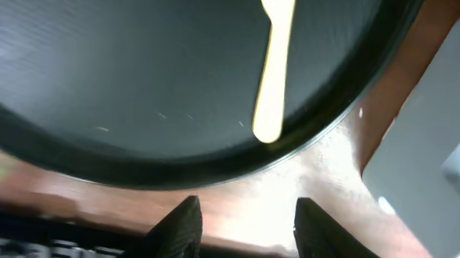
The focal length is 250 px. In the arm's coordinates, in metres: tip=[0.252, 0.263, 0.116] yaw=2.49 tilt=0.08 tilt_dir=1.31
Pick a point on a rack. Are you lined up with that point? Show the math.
Rack: pixel (438, 156)
Spot straight below the gripper: (244, 84)
Error right in the picture ≈ 0.128 m
Error up in the picture ≈ -0.027 m
Picture right, in the arm's axes = (cos(yaw), sin(yaw)) = (cos(2.49), sin(2.49)) = (-0.795, 0.606)
Picture up, in the arm's axes = (-sin(yaw), cos(yaw)) = (-0.606, -0.795)
Move = error right × picture right + error up × picture up = 0.128 × (-0.795, 0.606) + (-0.027) × (-0.606, -0.795) = (-0.085, 0.099) m
Goal = tip + move = (0.252, 0.263) + (-0.085, 0.099) = (0.167, 0.362) m
Length of the move = √((-0.085)² + 0.099²) = 0.130 m
Lined up (within 0.02 m)? 0.130 ≥ 0.02, so no
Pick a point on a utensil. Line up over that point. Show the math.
Utensil: pixel (273, 62)
Spot straight below the gripper: (244, 84)
Error right in the picture ≈ 0.022 m
Error up in the picture ≈ 0.019 m
Picture right, in the arm's axes = (cos(yaw), sin(yaw)) = (cos(2.49), sin(2.49)) = (-0.795, 0.606)
Picture up, in the arm's axes = (-sin(yaw), cos(yaw)) = (-0.606, -0.795)
Move = error right × picture right + error up × picture up = 0.022 × (-0.795, 0.606) + 0.019 × (-0.606, -0.795) = (-0.029, -0.002) m
Goal = tip + move = (0.252, 0.263) + (-0.029, -0.002) = (0.223, 0.261) m
Length of the move = √((-0.029)² + (-0.002)²) = 0.029 m
Lined up before moving (within 0.02 m)? 0.029 ≥ 0.02, so no
